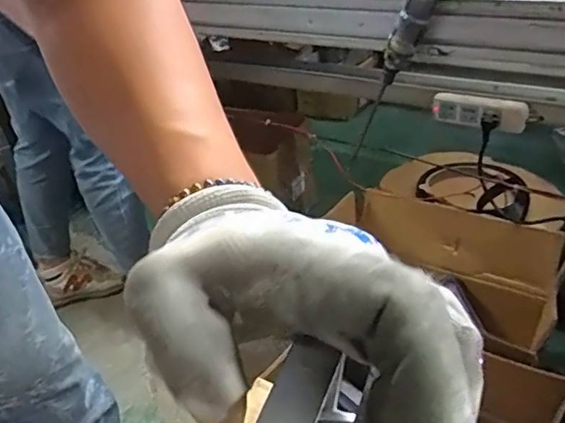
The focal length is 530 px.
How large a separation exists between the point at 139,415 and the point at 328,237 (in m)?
1.014

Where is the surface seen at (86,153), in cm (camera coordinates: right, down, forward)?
(-40.9, -12.0, 110.5)

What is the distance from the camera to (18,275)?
1.729 ft

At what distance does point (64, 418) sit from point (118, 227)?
626 mm

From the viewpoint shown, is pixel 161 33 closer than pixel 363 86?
Yes

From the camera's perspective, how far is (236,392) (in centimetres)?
15.8

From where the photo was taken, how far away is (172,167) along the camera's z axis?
238mm

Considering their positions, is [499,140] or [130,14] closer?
[130,14]

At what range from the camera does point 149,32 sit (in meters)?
0.288

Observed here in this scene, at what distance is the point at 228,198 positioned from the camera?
8.80 inches

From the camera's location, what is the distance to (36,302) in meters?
0.545

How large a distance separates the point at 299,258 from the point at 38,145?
47.15 inches

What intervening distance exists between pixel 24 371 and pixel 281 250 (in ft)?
1.534

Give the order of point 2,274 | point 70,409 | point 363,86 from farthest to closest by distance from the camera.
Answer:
point 363,86, point 70,409, point 2,274

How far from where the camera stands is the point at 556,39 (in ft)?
2.093

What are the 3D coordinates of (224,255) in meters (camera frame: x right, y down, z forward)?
(-0.019, 0.014, 0.175)

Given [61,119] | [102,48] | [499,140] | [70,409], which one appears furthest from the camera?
[499,140]

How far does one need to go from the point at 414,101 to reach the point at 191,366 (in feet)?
3.474

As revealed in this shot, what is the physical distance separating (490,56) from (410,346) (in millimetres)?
676

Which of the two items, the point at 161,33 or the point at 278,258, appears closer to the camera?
the point at 278,258

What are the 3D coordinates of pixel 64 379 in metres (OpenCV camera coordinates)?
(-0.234, 0.180, 0.566)

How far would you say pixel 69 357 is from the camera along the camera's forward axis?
576 mm

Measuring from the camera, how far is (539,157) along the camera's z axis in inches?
58.02
